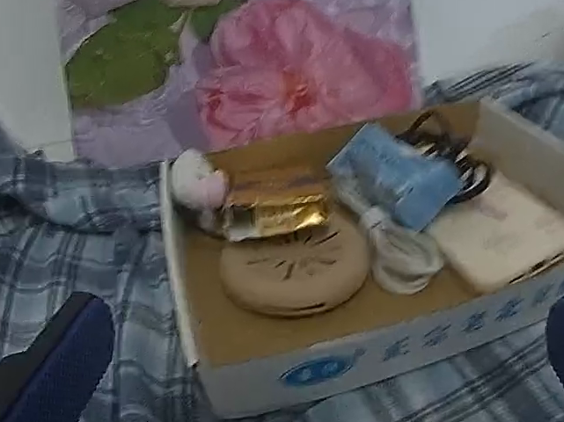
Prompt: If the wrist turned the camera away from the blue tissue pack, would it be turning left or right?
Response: left

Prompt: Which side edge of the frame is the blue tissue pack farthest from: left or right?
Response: left

